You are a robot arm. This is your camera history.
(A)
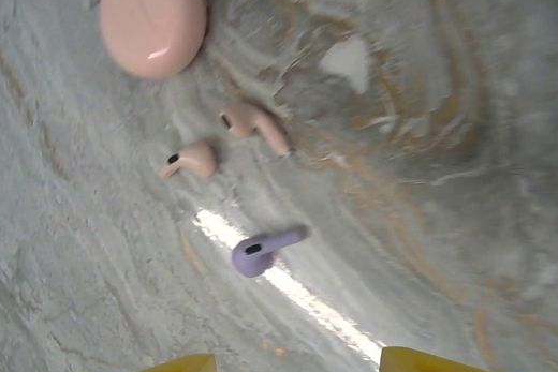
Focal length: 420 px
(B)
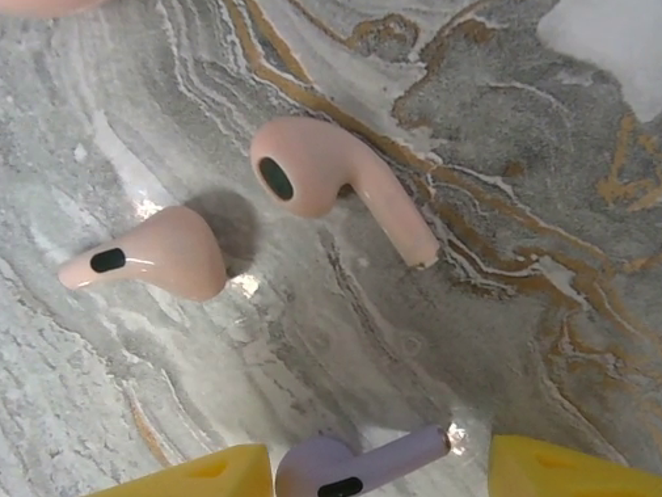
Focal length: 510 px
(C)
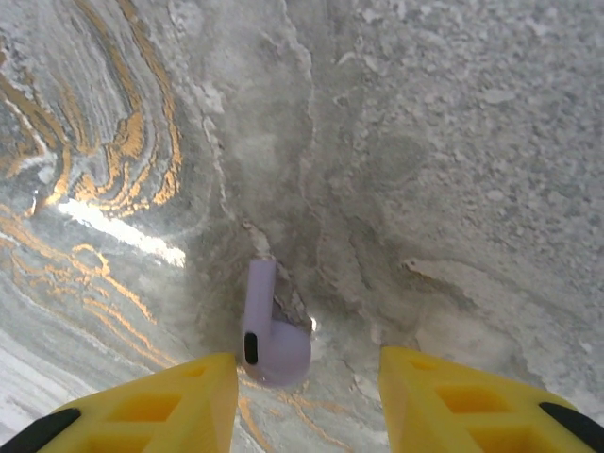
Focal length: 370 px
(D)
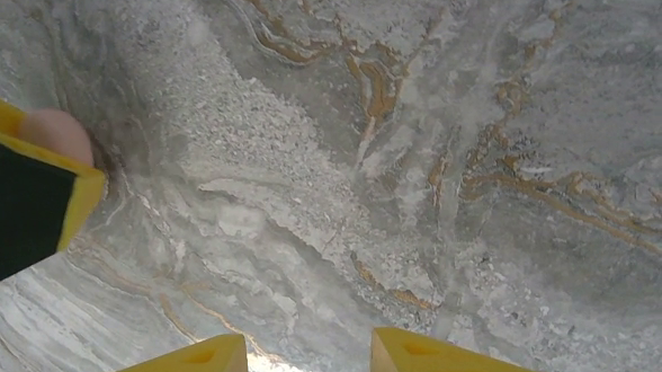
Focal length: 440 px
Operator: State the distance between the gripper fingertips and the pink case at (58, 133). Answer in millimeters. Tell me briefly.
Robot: 168 millimeters, roughly.
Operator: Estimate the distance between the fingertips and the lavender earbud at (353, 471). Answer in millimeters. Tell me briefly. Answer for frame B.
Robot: 8 millimeters away.
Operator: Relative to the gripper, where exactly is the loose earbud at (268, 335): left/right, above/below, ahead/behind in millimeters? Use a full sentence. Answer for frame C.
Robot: Travel 9 millimeters to the left, 10 millimeters up and 0 millimeters forward.
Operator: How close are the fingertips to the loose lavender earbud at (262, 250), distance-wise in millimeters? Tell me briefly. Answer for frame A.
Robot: Approximately 82 millimeters.
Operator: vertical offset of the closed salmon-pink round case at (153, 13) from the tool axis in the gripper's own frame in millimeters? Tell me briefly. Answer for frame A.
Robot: 72 millimeters up relative to the gripper axis.
